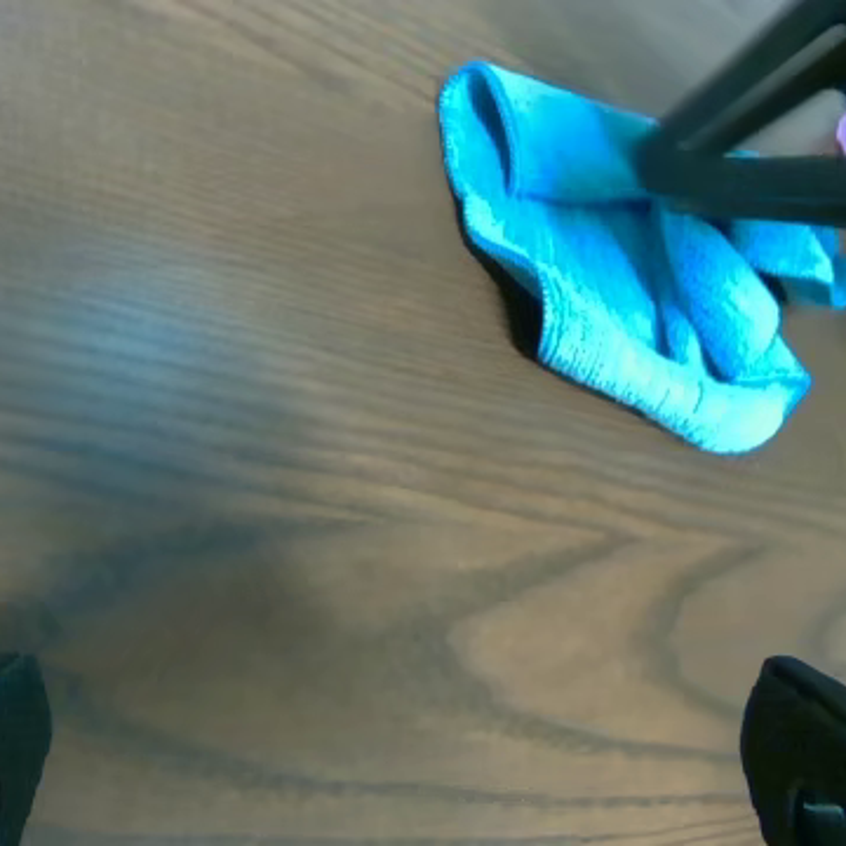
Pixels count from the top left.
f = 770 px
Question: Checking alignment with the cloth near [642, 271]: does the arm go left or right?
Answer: right

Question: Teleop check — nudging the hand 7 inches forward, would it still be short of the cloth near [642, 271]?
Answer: yes

